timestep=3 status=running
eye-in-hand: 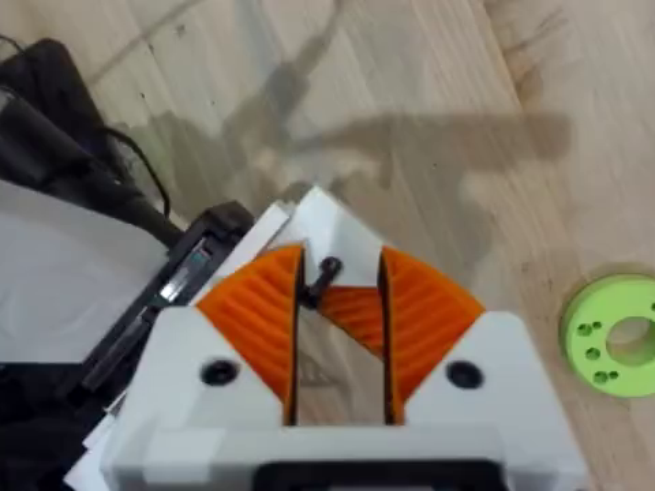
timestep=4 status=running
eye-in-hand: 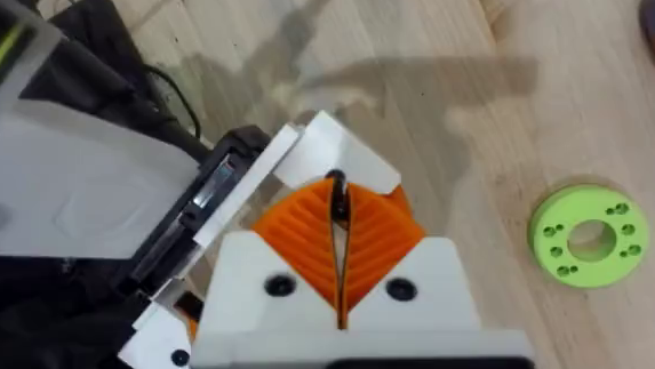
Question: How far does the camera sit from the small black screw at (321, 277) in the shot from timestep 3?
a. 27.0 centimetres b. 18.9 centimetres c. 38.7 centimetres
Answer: b

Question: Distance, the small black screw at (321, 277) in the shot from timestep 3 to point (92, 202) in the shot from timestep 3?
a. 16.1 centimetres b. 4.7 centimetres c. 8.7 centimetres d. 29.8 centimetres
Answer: c

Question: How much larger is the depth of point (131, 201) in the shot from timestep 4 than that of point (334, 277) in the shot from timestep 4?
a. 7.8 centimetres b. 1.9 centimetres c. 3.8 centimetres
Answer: c

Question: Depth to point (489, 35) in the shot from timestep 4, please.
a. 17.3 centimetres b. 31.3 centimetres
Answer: b

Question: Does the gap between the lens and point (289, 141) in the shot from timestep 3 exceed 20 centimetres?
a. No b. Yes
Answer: b

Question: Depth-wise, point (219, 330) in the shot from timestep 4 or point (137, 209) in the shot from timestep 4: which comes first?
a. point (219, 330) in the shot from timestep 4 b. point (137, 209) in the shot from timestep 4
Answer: a

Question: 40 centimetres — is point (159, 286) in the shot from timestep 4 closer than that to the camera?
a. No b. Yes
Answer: b

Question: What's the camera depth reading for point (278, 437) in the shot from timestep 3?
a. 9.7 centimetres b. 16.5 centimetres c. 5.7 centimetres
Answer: a

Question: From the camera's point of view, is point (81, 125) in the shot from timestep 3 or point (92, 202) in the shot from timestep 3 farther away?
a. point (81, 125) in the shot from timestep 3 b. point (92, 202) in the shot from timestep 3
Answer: a

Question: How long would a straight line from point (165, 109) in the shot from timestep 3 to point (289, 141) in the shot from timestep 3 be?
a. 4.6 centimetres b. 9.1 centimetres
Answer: b

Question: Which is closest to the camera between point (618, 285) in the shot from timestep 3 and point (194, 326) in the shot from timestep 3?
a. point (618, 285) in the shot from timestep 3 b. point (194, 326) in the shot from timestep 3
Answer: b

